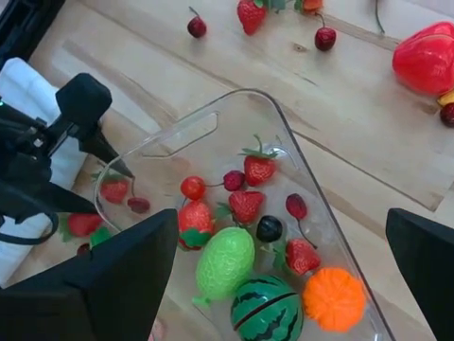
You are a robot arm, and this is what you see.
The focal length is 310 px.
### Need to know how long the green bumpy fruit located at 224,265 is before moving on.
81 millimetres.

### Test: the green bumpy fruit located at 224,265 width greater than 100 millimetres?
No.

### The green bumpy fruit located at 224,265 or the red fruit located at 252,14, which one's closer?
The green bumpy fruit.

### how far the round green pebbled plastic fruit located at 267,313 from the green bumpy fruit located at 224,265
55 millimetres.

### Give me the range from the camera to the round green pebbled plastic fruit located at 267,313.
240 millimetres.

